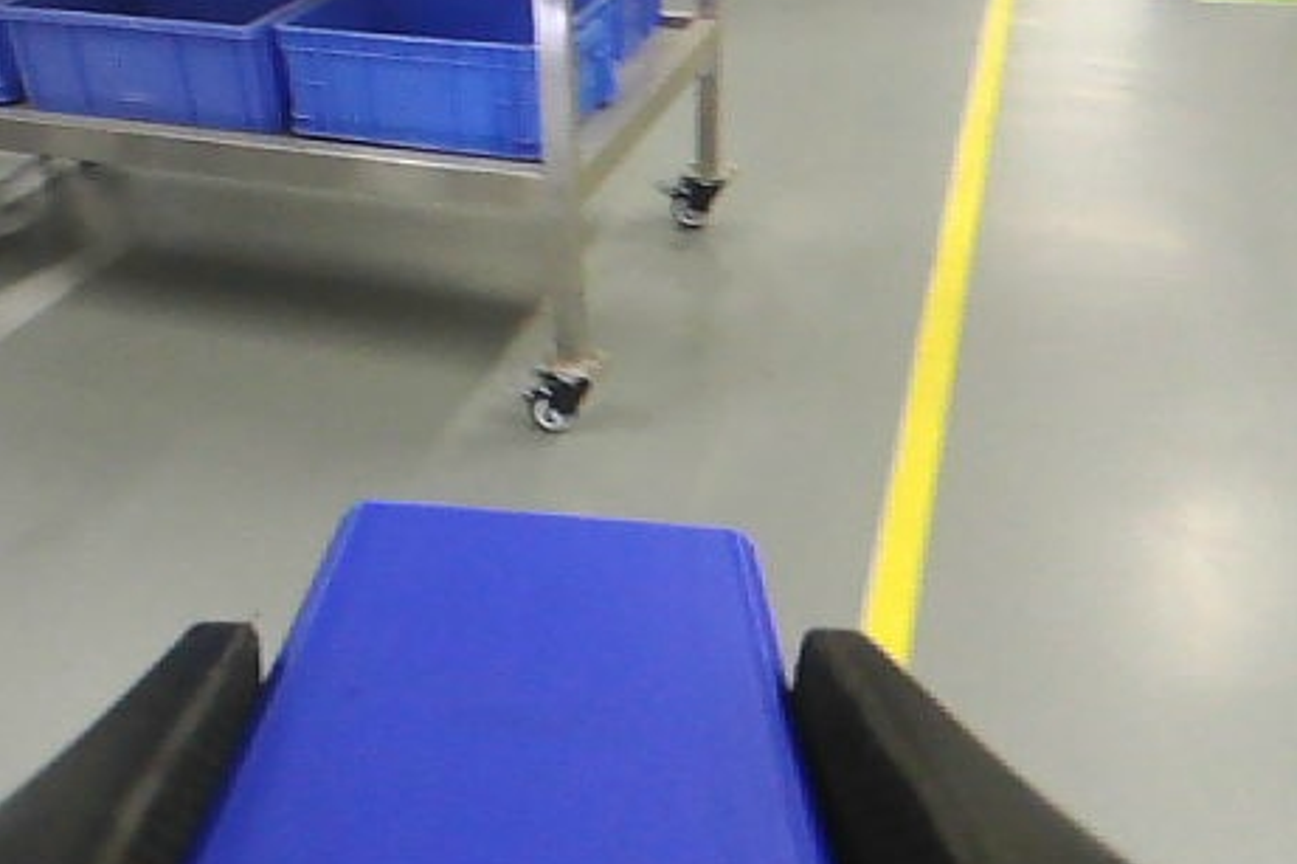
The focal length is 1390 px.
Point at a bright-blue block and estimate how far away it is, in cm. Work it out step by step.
Position in the image: (513, 862)
Edges: (224, 801), (807, 806)
Apparent size = sqrt((807 - 224)^2 + (806 - 801)^2) = 583 px
Real size ≈ 4.1 cm
Distance from the camera = focal length * real size / apparent size = 1390 * 4.1 / 583 = 9.8 cm
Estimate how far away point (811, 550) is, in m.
1.742
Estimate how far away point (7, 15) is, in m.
2.085
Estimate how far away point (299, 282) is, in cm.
245.5
